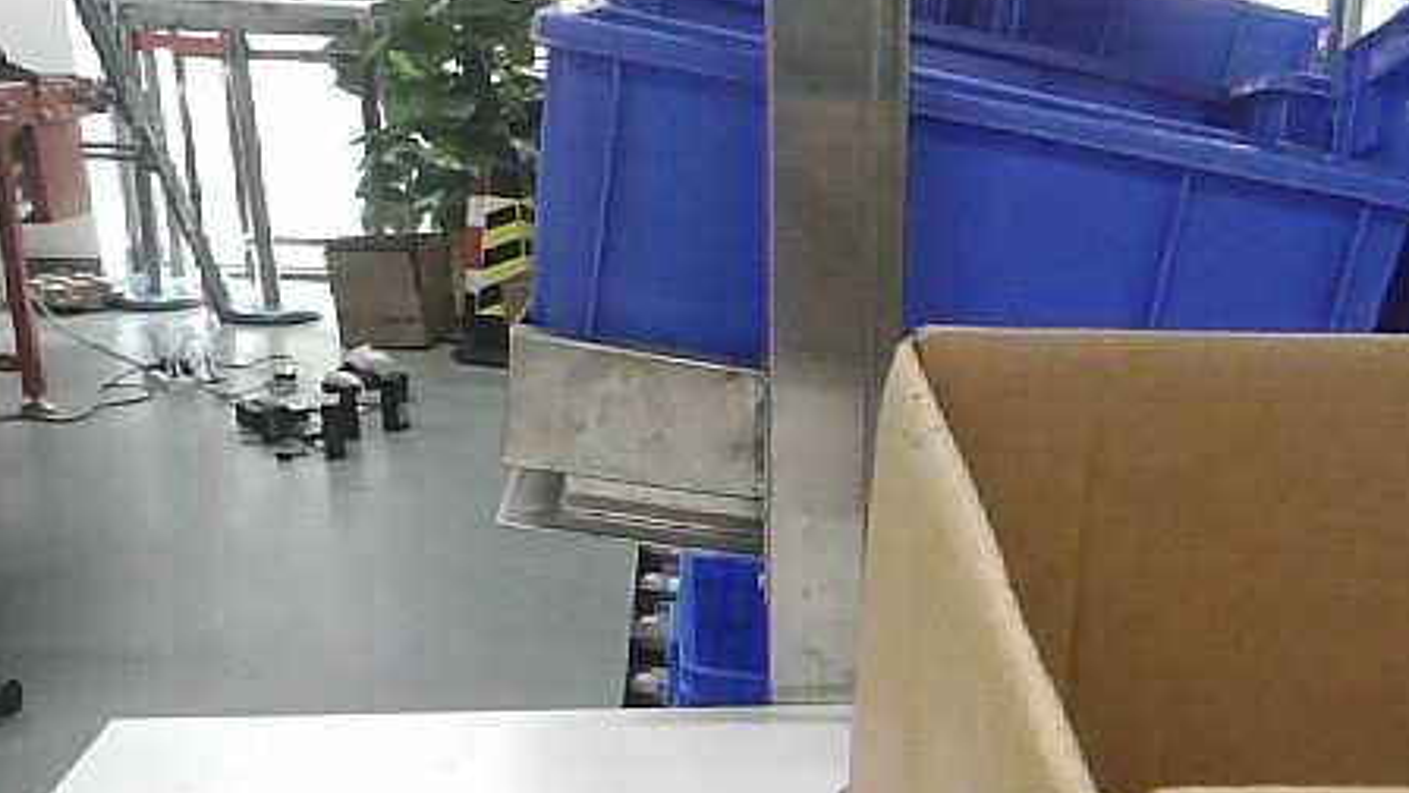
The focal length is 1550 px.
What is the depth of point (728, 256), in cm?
77.1
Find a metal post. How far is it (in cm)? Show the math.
Pixel: (847, 89)
Edges: (776, 312), (902, 313)
Size in the image = sqrt((902 - 776)**2 + (313 - 312)**2) = 126 px
Real size ~ 5.8 cm
Depth = focal length * real size / size in the image = 1550 * 5.8 / 126 = 71.3 cm
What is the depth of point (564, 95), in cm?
74.0
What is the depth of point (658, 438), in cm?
79.8
